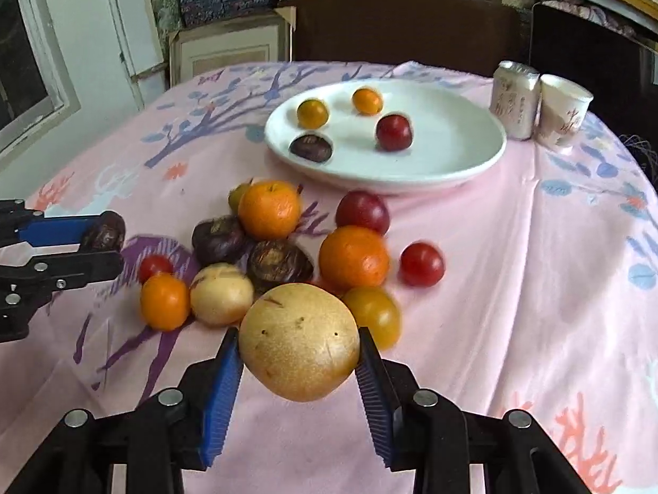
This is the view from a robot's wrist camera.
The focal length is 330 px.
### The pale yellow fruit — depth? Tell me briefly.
About 9.7 cm from the camera.

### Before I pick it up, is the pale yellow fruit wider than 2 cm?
yes

